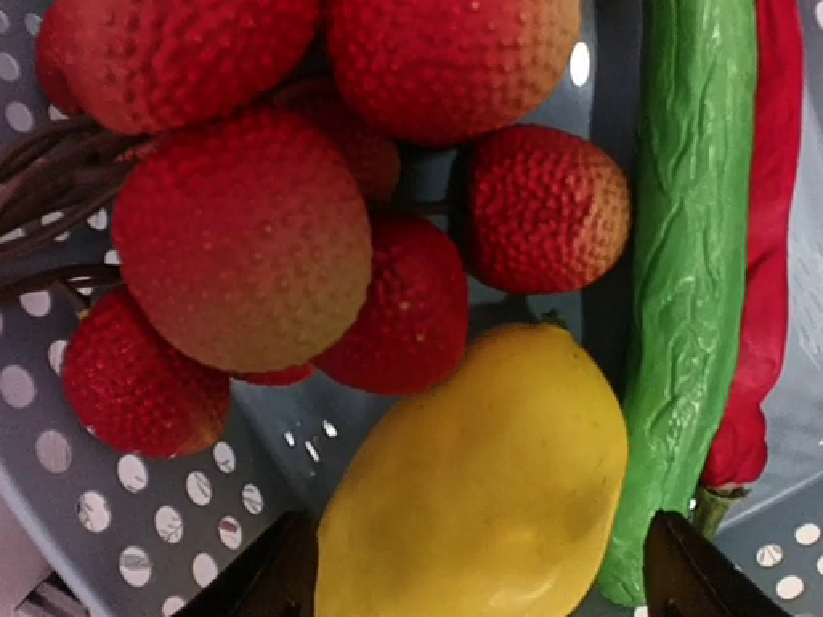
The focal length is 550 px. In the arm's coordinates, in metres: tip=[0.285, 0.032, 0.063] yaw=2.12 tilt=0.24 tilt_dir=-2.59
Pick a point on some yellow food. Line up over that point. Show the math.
Yellow food: at (464, 534)
Going straight down, the gripper lands at: (481, 523)
Error right in the image ≈ -0.004 m
Error up in the image ≈ -0.002 m
Image right, in the arm's axes = (cos(yaw), sin(yaw)) = (cos(2.12), sin(2.12)) = (-0.522, 0.853)
Image up, in the arm's axes = (-sin(yaw), cos(yaw)) = (-0.853, -0.522)
Move = error right × image right + error up × image up = -0.004 × (-0.522, 0.853) + (-0.002) × (-0.853, -0.522) = (0.004, -0.002) m
Goal = tip + move = (0.285, 0.032) + (0.004, -0.002) = (0.289, 0.030) m
Length of the move = √(0.004² + (-0.002)²) = 0.004 m
Lined up before the move (within 0.02 m)? 0.004 < 0.02, so yes
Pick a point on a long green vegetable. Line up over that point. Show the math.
Long green vegetable: at (700, 53)
Going straight down, the gripper lands at: (481, 523)
Error right in the image ≈ 0.042 m
Error up in the image ≈ 0.090 m
Image right, in the arm's axes = (cos(yaw), sin(yaw)) = (cos(2.12), sin(2.12)) = (-0.522, 0.853)
Image up, in the arm's axes = (-sin(yaw), cos(yaw)) = (-0.853, -0.522)
Move = error right × image right + error up × image up = 0.042 × (-0.522, 0.853) + 0.090 × (-0.853, -0.522) = (-0.099, -0.011) m
Goal = tip + move = (0.285, 0.032) + (-0.099, -0.011) = (0.186, 0.021) m
Length of the move = √((-0.099)² + (-0.011)²) = 0.100 m
Lined up before the move (within 0.02 m)? 0.100 ≥ 0.02, so no
